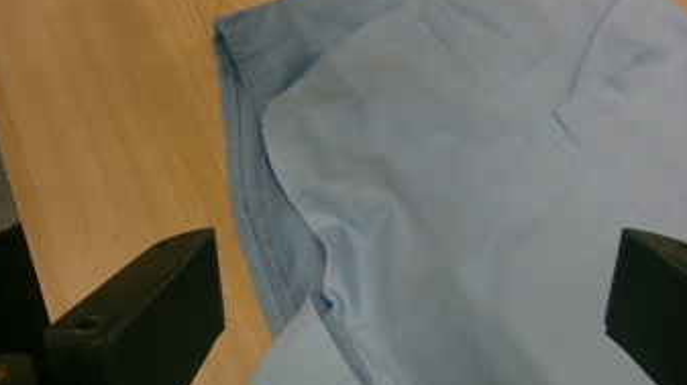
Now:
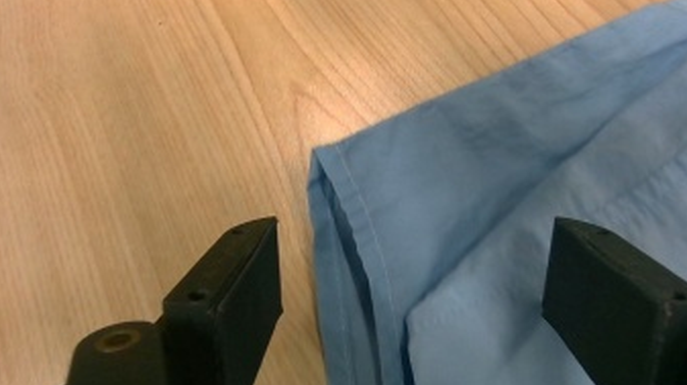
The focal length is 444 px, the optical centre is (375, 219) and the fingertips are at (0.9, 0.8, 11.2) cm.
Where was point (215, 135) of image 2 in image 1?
[168, 26]
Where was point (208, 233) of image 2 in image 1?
[165, 78]
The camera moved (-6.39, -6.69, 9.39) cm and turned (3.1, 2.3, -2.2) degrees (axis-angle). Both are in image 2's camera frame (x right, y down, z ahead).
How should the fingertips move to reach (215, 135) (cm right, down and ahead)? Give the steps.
Same point in image 1: (168, 26)
Lens distortion: small
Corrected for the turn = (168, 26) rotated by (-3.1, -2.3, 2.2) degrees = (158, 43)
Disparity in y = 43 - 135 = -92 px
Pixels from centre = 43 - 219 = -176 px
Depth = (focal length * move down - pixels from centre * move ahead) / disparity = (444 * (-6.69) - (-176) * 9.39) / (-92) = (-2970.36 - (-1652.64)) / (-92) = -1317.72 / (-92) = 14.3 cm
Right of the camera = (x - centre x) * depth / focal length = (215 - 375) * 14.3 / 444 = -5.2 cm
Down from the camera = (y - centre y) * depth / focal length = (135 - 219) * 14.3 / 444 = -2.7 cm
Offset = (right, down, depth) - fingertips = (-5.2, -2.7, 14.3) - (0.9, 0.8, 11.2) = (-6.1, -3.5, 3.1) cm
Would closing now pinch that exact spot? no
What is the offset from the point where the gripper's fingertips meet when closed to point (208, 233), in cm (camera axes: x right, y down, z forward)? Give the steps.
Same point in image 1: (165, 78)
Lens distortion: small
Corrected for the turn = (165, 78) rotated by (-3.1, -2.3, 2.2) degrees = (152, 93)
Disparity in y = 93 - 233 = -140 px
Pixels from centre = 93 - 219 = -126 px
Depth = (focal length * move down - pixels from centre * move ahead) / disparity = (444 * (-6.69) - (-126) * 9.39) / (-140) = (-2970.36 - (-1183.14)) / (-140) = -1787.22 / (-140) = 12.8 cm
Right of the camera = (x - centre x) * depth / focal length = (208 - 375) * 12.8 / 444 = -4.8 cm
Down from the camera = (y - centre y) * depth / focal length = (233 - 219) * 12.8 / 444 = 0.4 cm
Offset = (right, down, depth) - fingertips = (-4.8, 0.4, 12.8) - (0.9, 0.8, 11.2) = (-5.7, -0.4, 1.6) cm
Would closing now pinch that exact spot? no
